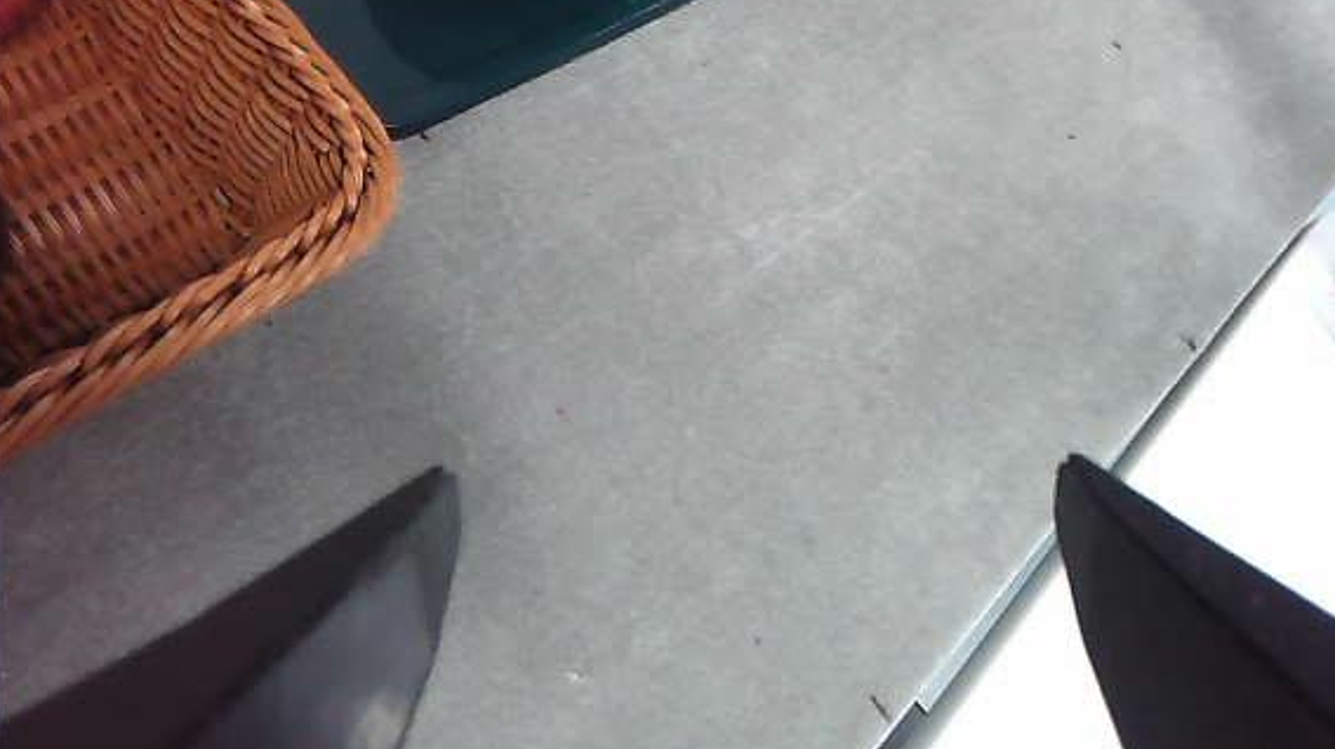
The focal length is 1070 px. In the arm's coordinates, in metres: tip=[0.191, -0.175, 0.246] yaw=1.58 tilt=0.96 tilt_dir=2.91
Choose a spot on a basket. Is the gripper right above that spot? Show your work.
Basket: at (156, 140)
Spot straight below the gripper: (518, 746)
Error right in the image ≈ -0.133 m
Error up in the image ≈ 0.164 m
Image right, in the arm's axes = (cos(yaw), sin(yaw)) = (cos(1.58), sin(1.58)) = (-0.009, 1.000)
Image up, in the arm's axes = (-sin(yaw), cos(yaw)) = (-1.000, -0.009)
Move = error right · image right + error up · image up = -0.133 · (-0.009, 1.000) + 0.164 · (-1.000, -0.009) = (-0.163, -0.134) m
Goal = tip + move = (0.191, -0.175) + (-0.163, -0.134) = (0.028, -0.309) m
Distance to move = √((-0.163)² + (-0.134)²) = 0.211 m
Lined up (within 0.02 m)? 0.211 ≥ 0.02, so no
